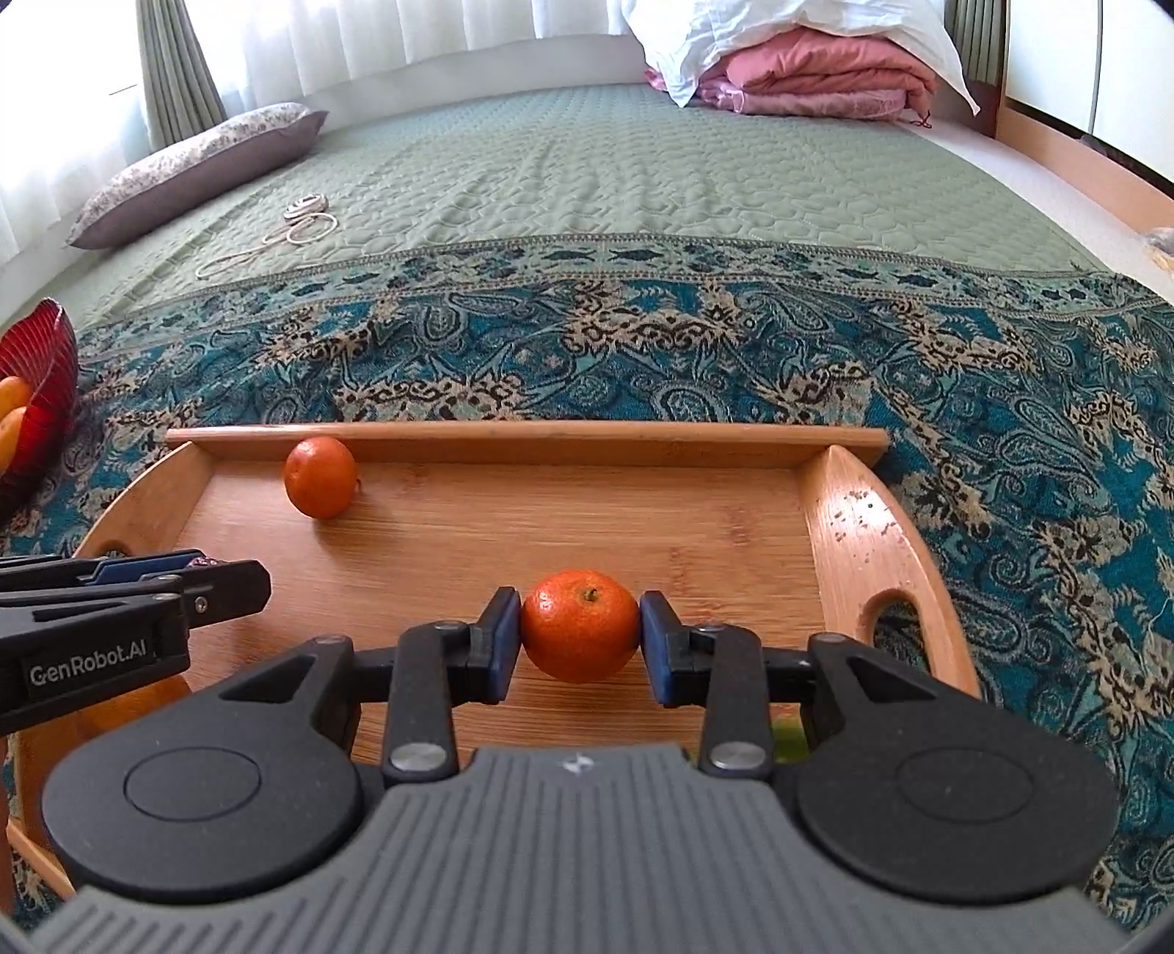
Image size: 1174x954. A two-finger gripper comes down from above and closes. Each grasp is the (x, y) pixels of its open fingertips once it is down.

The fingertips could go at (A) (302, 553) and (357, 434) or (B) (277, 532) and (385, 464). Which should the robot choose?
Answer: B

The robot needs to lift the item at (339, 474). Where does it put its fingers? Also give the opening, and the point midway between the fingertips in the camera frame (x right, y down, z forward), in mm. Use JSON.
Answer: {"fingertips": [[280, 527], [381, 465]], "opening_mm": 55, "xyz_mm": [-111, 13, 226]}

